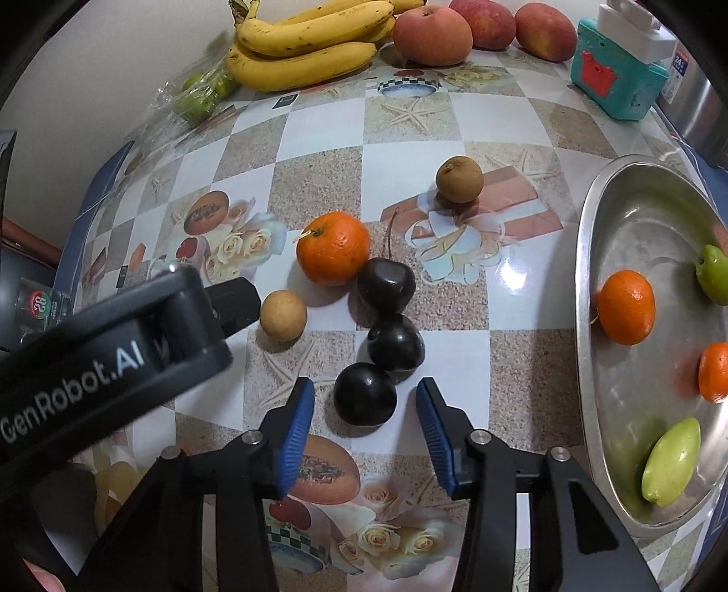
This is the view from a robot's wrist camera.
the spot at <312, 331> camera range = 14.9 centimeters
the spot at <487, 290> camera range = 13.1 centimeters
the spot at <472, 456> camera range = 7.0 centimeters
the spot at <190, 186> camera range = 20.8 centimeters
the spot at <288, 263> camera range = 16.1 centimeters
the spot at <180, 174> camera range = 21.9 centimeters
